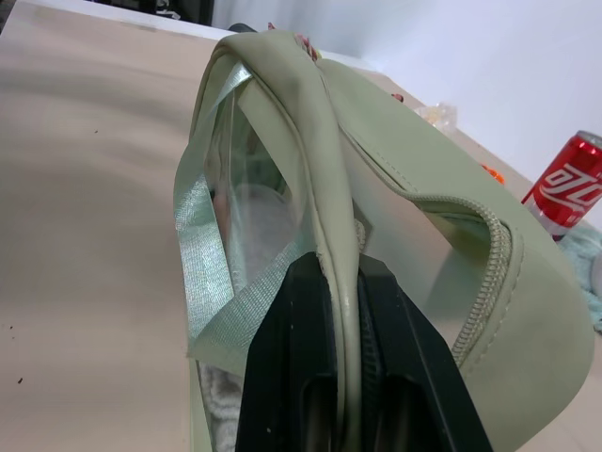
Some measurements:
**I need to know which of the spot at pixel (345,271) and the spot at pixel (419,218) is farther from the camera.
(A) the spot at pixel (419,218)
(B) the spot at pixel (345,271)**
A

**I need to know which of the spot at pixel (408,173) and the spot at pixel (395,324) is farther from the camera.
(A) the spot at pixel (408,173)
(B) the spot at pixel (395,324)**
A

**I need to know which of the spot at pixel (554,405) and the spot at pixel (351,381) is farther from the camera.
(A) the spot at pixel (351,381)
(B) the spot at pixel (554,405)**
B

**depth from camera for the spot at pixel (289,273)
(A) 77 mm
(B) 54 mm
(C) 110 mm
(D) 157 mm**
A

**The spot at pixel (408,173) to the spot at pixel (554,405), how far?
(A) 128 mm
(B) 71 mm**
B

**How far is the spot at pixel (289,273) to the spot at pixel (395,324) (mm)?**
24 mm

